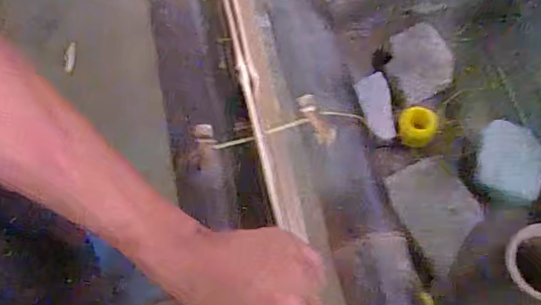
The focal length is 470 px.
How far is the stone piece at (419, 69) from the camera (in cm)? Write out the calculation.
Endpoints: (400, 32), (436, 94)
True span: about 21.5 cm
Span in the image = sqrt((436 - 400)^2 + (94 - 32)^2) = 72 px
Distance from the camera = focal length * true span / span in the image = 470 * 21.5 / 72 = 140.3 cm
